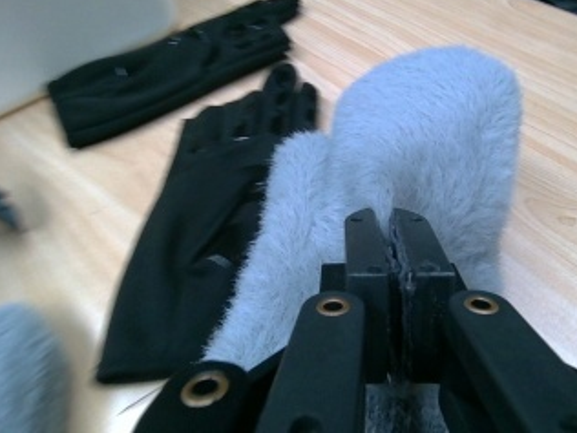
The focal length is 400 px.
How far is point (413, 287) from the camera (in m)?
0.076
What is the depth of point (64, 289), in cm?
21.6
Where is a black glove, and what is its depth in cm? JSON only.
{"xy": [123, 90], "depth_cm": 29.4}
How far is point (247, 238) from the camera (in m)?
0.213
